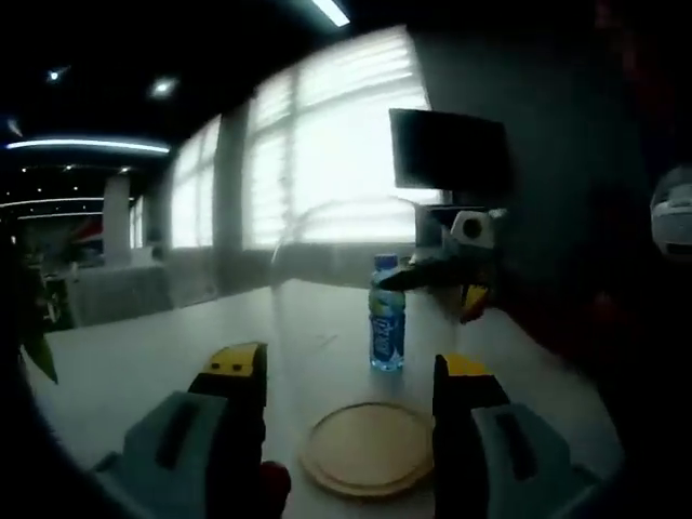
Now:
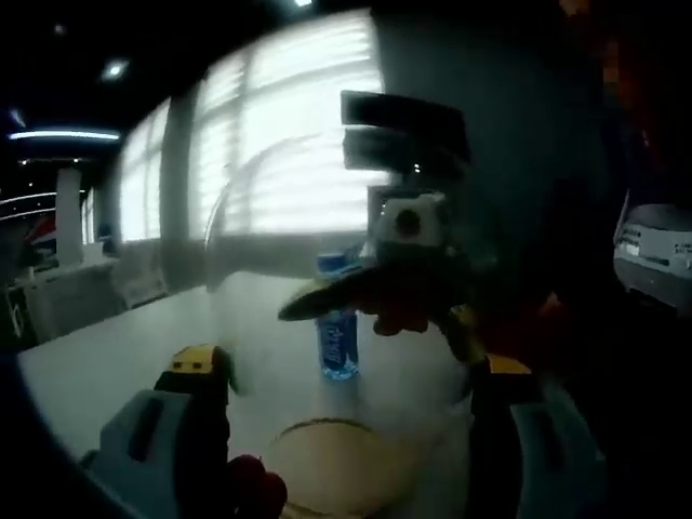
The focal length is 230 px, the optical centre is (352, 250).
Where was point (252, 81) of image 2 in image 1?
[302, 100]
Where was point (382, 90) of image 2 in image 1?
[427, 106]
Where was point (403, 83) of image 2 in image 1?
[447, 98]
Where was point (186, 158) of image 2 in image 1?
[239, 171]
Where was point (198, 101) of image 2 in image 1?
[249, 118]
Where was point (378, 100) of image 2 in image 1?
[425, 117]
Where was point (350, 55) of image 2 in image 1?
[394, 72]
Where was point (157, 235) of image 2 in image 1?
[209, 242]
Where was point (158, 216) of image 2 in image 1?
[210, 225]
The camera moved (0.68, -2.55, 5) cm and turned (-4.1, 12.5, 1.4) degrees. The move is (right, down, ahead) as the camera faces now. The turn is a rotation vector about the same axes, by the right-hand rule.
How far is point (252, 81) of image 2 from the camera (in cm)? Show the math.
Same point in image 1: (302, 100)
Lens distortion: too large to triangulate
Estimated depth ≈ 143.7 cm
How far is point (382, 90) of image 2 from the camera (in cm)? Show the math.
Same point in image 1: (427, 106)
Lens distortion: too large to triangulate
Estimated depth ≈ 120.8 cm
